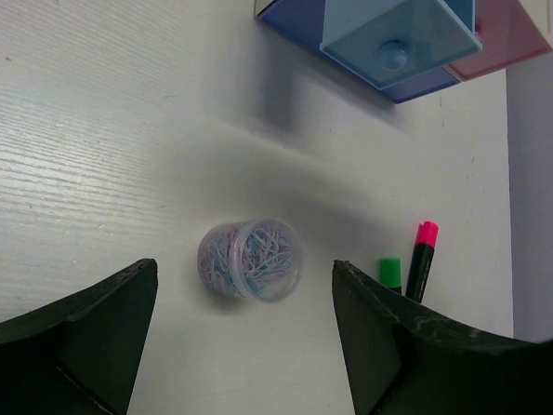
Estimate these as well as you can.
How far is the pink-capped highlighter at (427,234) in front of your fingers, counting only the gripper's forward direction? 20.5 cm
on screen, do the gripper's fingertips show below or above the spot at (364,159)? Below
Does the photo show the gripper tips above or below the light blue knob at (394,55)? Below
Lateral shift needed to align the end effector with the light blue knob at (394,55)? 9.5 cm right
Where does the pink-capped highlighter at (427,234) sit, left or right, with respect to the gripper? Right
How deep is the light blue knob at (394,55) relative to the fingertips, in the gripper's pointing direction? 15.7 cm
